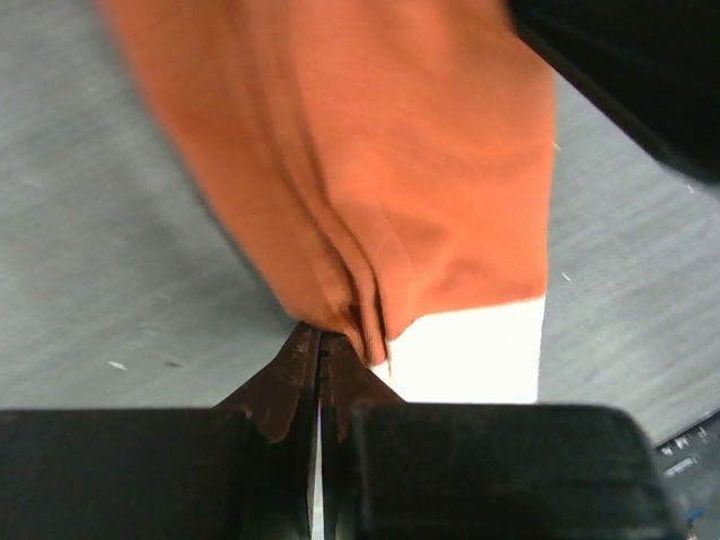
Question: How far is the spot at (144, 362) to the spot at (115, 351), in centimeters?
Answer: 0.9 centimeters.

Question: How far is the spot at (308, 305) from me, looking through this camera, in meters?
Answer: 0.141 meters.

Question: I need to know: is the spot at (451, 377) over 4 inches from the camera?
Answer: Yes.

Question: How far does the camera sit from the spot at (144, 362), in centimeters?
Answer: 13.4 centimeters.

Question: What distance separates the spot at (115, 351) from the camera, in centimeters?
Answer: 12.9 centimeters.

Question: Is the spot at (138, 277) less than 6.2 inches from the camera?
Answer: Yes.

